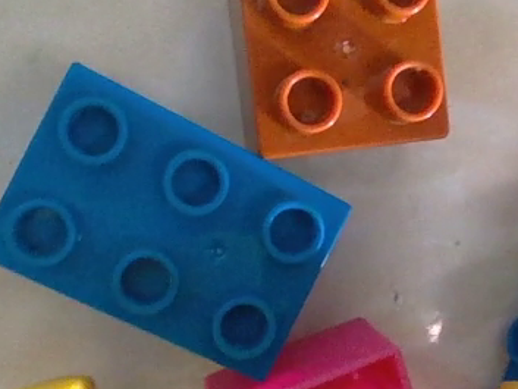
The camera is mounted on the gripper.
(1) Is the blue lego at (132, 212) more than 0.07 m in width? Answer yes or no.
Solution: no
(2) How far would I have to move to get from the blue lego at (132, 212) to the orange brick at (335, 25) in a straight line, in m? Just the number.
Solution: 0.042
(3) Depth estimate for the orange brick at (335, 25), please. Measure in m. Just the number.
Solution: 0.089
